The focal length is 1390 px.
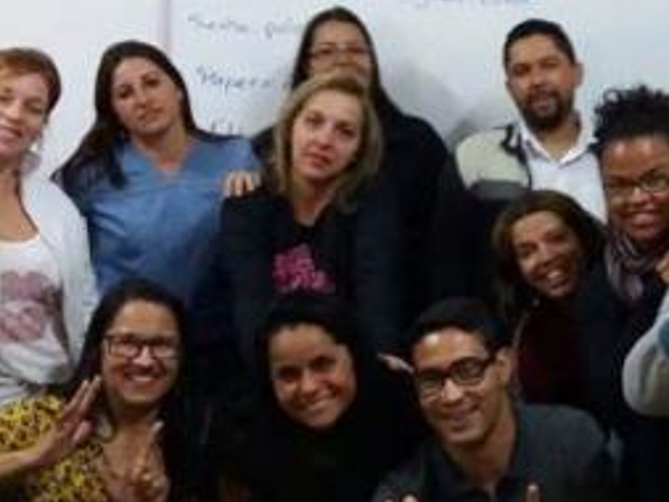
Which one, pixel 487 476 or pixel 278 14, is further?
pixel 278 14

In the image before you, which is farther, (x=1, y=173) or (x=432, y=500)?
(x=1, y=173)

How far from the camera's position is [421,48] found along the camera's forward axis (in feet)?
11.5

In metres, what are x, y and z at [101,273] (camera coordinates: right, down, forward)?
(-0.49, 0.05, 3.13)

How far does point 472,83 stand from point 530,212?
3.38 ft

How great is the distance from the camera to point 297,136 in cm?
277

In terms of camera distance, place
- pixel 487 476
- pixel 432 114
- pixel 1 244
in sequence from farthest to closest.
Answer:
1. pixel 432 114
2. pixel 1 244
3. pixel 487 476

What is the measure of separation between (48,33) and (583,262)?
185cm

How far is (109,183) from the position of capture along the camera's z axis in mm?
3148

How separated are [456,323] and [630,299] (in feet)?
1.04

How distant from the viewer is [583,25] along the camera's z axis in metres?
3.41

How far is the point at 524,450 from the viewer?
2236mm

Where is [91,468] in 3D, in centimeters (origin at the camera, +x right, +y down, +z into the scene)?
(-41, 38, 253)

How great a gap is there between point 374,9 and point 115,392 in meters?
1.40

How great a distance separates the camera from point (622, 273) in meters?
2.32

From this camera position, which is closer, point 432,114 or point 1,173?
point 1,173

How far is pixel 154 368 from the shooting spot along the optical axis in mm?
2494

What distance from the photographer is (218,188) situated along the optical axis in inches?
123

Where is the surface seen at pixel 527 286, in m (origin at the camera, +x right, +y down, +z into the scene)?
(0.35, 0.07, 2.55)

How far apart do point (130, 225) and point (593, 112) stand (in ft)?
3.69

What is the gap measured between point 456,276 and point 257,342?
578 mm

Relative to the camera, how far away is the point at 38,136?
9.41 ft

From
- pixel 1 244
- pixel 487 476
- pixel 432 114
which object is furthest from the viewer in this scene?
pixel 432 114
